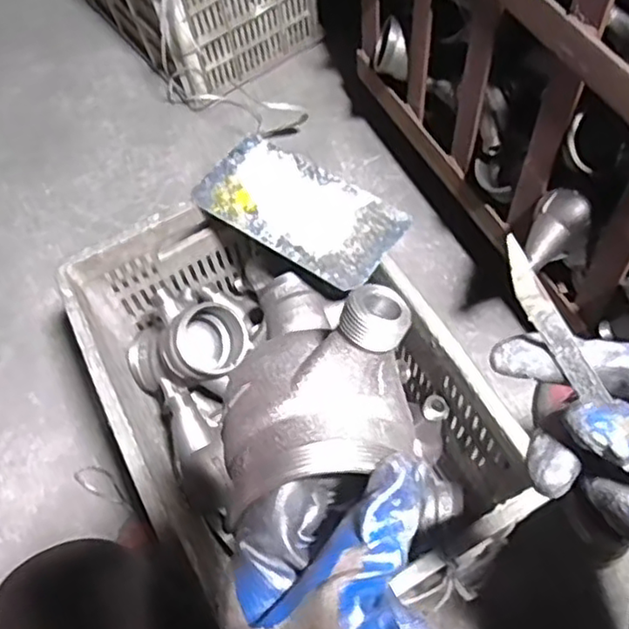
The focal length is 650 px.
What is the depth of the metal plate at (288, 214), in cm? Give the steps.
Endpoints: (217, 162), (380, 261)
Physical size ≈ 21.9 cm
Size in pixels = √((380 - 217)² + (261 - 162)²) = 191 px
Distance = focal length × physical size / size in pixels = 650 × 21.9 / 191 = 74.5 cm
